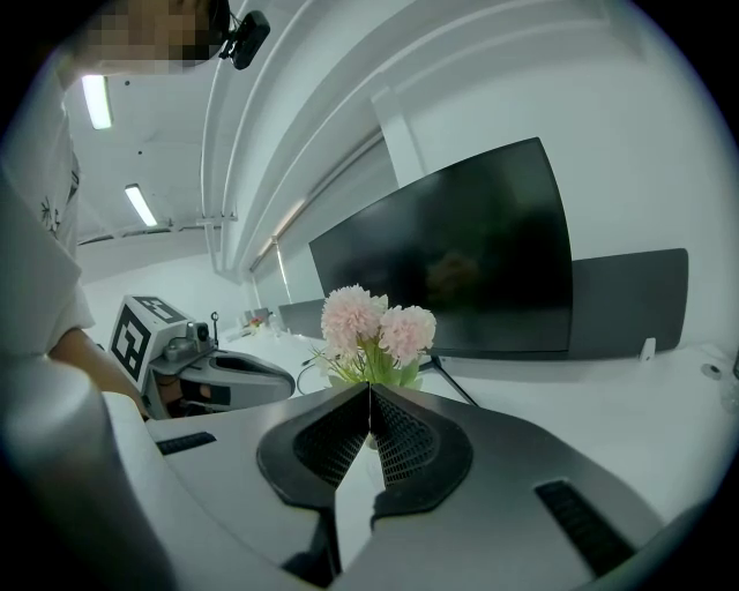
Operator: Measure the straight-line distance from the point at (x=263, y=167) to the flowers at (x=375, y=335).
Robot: roughly 56.9 in
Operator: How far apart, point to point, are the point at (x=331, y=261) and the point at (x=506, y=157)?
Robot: roughly 17.9 in
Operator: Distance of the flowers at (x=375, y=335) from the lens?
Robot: roughly 5.9 in
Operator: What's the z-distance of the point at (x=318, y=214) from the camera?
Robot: roughly 44.5 in
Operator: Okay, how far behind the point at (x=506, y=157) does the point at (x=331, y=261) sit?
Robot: roughly 12.2 in
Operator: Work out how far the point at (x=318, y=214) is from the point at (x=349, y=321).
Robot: roughly 47.3 in
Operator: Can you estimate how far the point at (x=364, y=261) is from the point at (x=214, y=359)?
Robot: roughly 13.7 in
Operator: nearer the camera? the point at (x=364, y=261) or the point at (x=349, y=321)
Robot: the point at (x=349, y=321)
